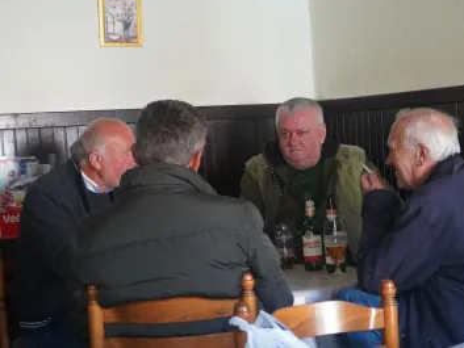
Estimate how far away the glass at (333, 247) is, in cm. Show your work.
Endpoints: (333, 214), (336, 272)
Actual size ≈ 18.9 cm
Size in the image = √((336 - 333)² + (272 - 214)²) = 58 px
Focal length ≈ 830 px
Distance from the camera = focal length · actual size / size in the image = 830 · 18.9 / 58 = 270.5 cm
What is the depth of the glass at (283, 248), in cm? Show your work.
Endpoints: (282, 223), (287, 268)
Actual size ≈ 15.7 cm
Size in the image = √((287 - 282)² + (268 - 223)²) = 45 px
Distance from the camera = focal length · actual size / size in the image = 830 · 15.7 / 45 = 289.6 cm
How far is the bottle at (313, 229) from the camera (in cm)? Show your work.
Endpoints: (309, 198), (313, 270)
Actual size ≈ 24.5 cm
Size in the image = √((313 - 309)² + (270 - 198)²) = 72 px
Distance from the camera = focal length · actual size / size in the image = 830 · 24.5 / 72 = 282.4 cm
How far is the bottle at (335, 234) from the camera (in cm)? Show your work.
Endpoints: (331, 196), (331, 274)
Actual size ≈ 26.1 cm
Size in the image = 274 - 196 = 78 px
Distance from the camera = focal length · actual size / size in the image = 830 · 26.1 / 78 = 277.7 cm
